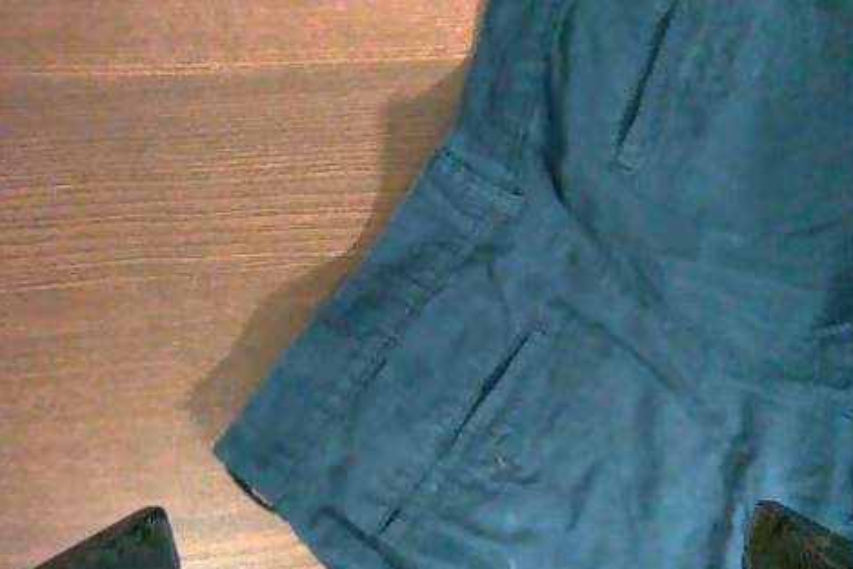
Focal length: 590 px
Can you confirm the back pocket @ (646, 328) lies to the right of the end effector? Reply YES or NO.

YES

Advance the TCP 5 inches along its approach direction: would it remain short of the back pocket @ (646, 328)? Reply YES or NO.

YES

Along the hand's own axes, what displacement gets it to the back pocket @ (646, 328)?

4.0 inches to the right, then 2.9 inches down, then 9.0 inches forward

